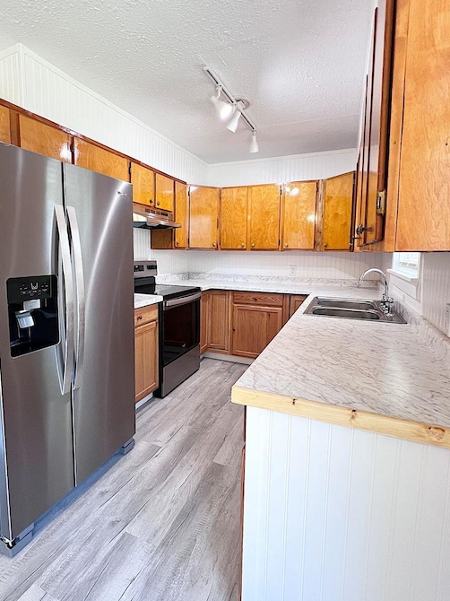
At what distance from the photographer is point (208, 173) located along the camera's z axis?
14.3 feet

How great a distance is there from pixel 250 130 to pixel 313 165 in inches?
46.0

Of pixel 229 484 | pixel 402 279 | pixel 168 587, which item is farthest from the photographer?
pixel 402 279

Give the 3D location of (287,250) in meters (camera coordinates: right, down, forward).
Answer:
(0.78, -0.65, 3.84)

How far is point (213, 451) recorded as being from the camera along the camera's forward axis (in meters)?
2.09

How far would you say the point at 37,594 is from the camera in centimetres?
119

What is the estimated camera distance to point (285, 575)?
3.04 feet

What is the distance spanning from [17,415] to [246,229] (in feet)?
10.6

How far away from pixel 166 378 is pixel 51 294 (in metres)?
1.62

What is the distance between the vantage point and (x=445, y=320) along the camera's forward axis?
135 centimetres

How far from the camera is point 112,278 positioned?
1.75 m

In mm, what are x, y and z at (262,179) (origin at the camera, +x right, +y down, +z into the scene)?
(502, -1691, 4109)

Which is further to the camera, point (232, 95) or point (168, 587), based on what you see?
point (232, 95)

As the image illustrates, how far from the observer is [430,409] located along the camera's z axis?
82 centimetres

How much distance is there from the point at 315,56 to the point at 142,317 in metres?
2.21

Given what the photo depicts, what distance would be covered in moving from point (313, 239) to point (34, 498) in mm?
3409

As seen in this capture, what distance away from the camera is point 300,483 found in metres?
0.87

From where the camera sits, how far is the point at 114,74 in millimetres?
2062

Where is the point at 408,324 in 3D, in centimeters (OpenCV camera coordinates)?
(104, 13, 179)

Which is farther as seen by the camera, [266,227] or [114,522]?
[266,227]

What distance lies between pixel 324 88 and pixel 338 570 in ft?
9.25

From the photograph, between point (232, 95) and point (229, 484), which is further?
point (232, 95)

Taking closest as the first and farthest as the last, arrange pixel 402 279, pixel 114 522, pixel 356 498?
pixel 356 498
pixel 114 522
pixel 402 279
